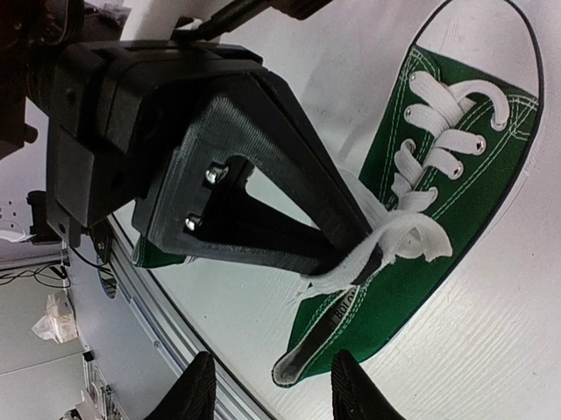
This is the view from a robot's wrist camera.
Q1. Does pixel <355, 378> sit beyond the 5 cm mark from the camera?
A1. yes

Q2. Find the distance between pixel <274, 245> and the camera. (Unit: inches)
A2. 4.1 in

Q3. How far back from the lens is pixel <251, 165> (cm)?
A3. 11.6 cm

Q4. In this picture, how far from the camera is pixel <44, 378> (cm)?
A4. 118.7 cm

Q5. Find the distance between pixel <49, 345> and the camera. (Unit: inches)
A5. 48.5 in

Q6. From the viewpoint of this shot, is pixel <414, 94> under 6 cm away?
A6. no

